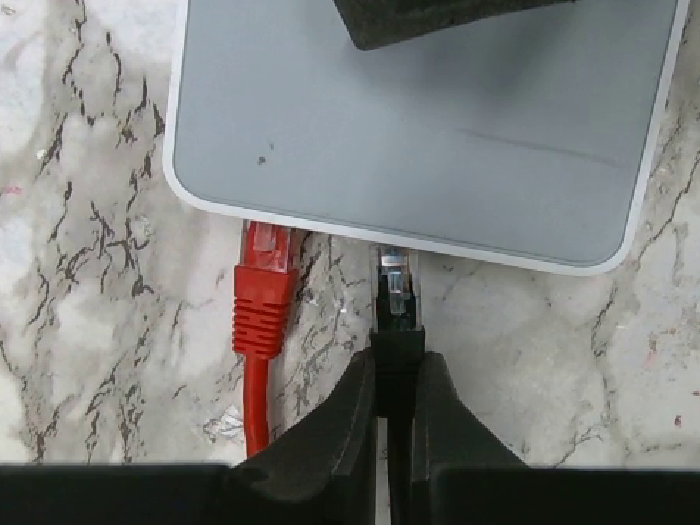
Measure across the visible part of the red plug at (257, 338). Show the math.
Real span ≈ 1.2 cm
Edge pixels: (234, 335), (282, 343)
Apparent span = sqrt((282 - 234)^2 + (343 - 335)^2) = 49 px
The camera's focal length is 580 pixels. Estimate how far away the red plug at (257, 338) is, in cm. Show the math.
Distance from the camera = focal length * real span / apparent span = 580 * 1.2 / 49 = 14.2 cm
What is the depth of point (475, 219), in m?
0.123
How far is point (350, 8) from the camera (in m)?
0.097
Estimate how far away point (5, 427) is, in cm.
15.7
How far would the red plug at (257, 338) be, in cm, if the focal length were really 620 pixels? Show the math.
Distance from the camera = focal length * real span / apparent span = 620 * 1.2 / 49 = 15.2 cm
